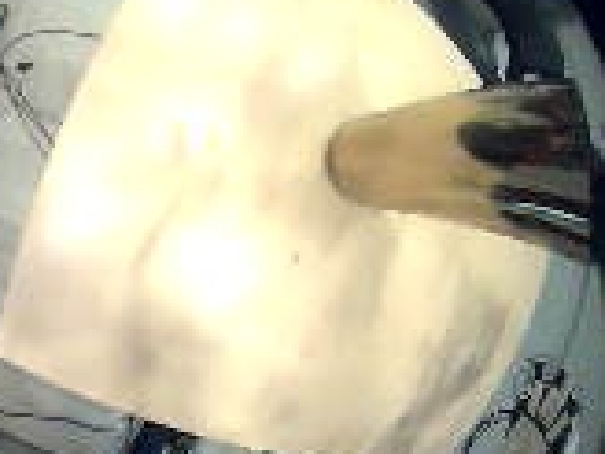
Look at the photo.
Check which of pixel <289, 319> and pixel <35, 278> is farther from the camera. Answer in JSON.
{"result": "pixel <289, 319>"}
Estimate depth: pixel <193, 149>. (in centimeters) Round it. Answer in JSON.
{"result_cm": 28}
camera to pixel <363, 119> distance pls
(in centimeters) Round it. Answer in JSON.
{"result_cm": 30}
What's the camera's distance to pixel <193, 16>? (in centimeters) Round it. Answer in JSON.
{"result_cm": 26}
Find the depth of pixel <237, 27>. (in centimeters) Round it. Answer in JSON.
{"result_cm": 29}
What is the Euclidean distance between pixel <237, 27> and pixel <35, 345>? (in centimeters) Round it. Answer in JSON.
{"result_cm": 46}
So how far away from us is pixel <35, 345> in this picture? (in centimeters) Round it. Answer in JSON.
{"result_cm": 20}
